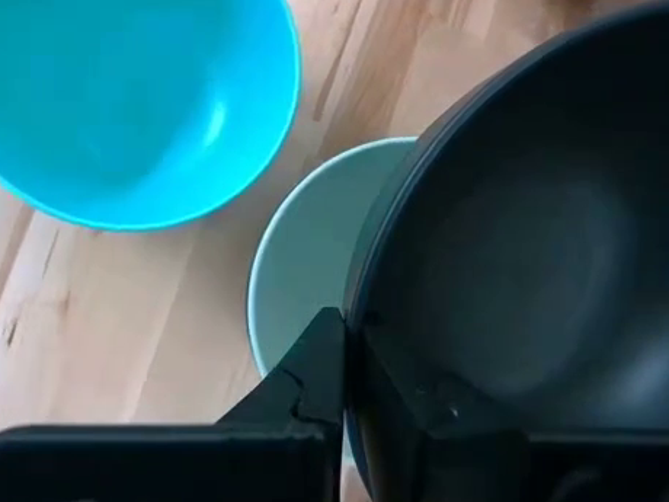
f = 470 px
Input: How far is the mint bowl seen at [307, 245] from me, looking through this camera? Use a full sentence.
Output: The z-distance from the camera to the mint bowl seen at [307, 245] is 23.4 cm.
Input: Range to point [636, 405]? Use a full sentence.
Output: Point [636, 405] has a depth from the camera of 15.4 cm.
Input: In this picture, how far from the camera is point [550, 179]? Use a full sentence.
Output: The camera sees point [550, 179] at a depth of 14.3 cm.
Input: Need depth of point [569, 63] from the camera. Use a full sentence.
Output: The estimated depth of point [569, 63] from the camera is 11.2 cm.
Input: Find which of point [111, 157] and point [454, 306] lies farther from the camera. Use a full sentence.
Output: Of point [111, 157] and point [454, 306], the camera is farther from point [111, 157].
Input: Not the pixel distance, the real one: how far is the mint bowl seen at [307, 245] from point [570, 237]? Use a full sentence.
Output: The real-world distance between the mint bowl seen at [307, 245] and point [570, 237] is approximately 12.1 cm.
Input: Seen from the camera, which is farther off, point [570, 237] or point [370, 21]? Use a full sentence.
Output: Depth comparison of point [570, 237] and point [370, 21]: the farther is point [370, 21].
